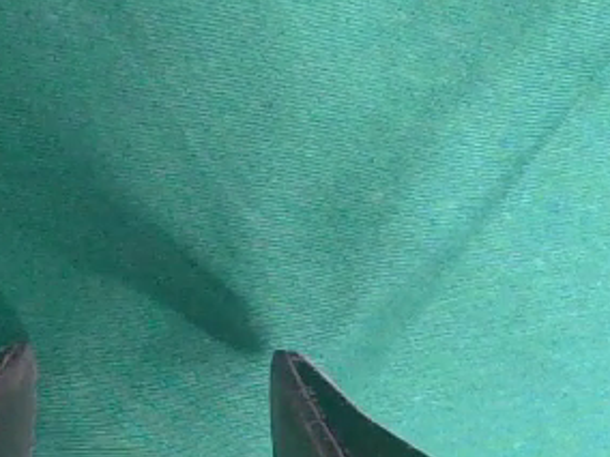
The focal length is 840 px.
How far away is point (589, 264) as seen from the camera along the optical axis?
0.176 metres

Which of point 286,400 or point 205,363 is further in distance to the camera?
point 205,363

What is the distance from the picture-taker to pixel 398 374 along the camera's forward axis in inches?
6.78

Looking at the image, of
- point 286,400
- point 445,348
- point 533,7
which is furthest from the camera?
point 445,348

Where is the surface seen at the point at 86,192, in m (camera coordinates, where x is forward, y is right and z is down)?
(0.136, -0.036, -0.006)

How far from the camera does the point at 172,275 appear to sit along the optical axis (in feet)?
0.482

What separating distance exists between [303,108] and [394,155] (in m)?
0.019

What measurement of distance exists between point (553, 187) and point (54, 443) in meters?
0.105

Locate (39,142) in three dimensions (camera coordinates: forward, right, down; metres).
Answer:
(0.130, -0.042, -0.014)

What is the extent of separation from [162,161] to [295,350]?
4.7 cm

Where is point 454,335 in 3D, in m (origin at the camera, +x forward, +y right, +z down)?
(0.172, 0.029, 0.022)

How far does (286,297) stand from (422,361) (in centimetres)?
3.4

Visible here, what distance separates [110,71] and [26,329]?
0.048m

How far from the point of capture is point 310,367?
0.134m

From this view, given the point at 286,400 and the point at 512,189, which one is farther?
the point at 512,189

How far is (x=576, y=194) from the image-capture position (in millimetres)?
167

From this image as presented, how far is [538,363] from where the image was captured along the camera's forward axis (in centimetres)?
18.2

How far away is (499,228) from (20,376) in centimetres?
9.2

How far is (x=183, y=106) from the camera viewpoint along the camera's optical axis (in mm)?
136

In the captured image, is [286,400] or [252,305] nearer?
[286,400]

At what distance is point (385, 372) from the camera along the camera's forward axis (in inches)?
6.72

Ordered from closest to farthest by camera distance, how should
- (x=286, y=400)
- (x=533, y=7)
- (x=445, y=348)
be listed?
1. (x=286, y=400)
2. (x=533, y=7)
3. (x=445, y=348)

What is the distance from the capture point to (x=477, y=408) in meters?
0.182
